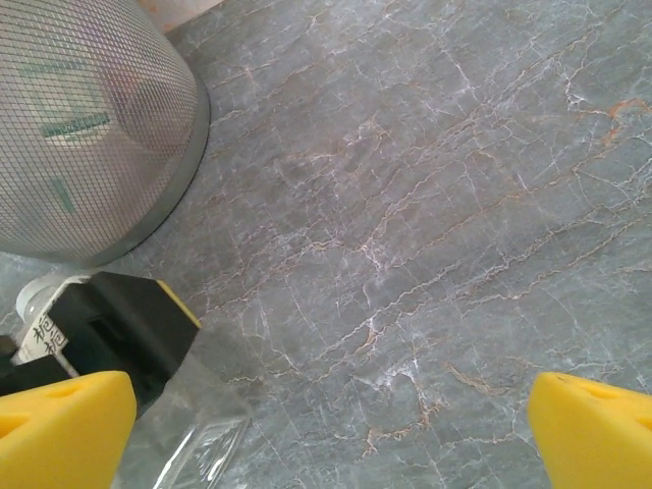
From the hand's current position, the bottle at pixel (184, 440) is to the left.
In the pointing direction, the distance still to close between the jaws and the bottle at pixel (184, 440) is 0.095 m.
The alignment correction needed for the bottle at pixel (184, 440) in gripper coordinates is 0.089 m left and 0.143 m down.
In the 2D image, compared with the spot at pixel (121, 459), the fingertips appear higher.
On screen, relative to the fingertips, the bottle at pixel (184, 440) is lower.
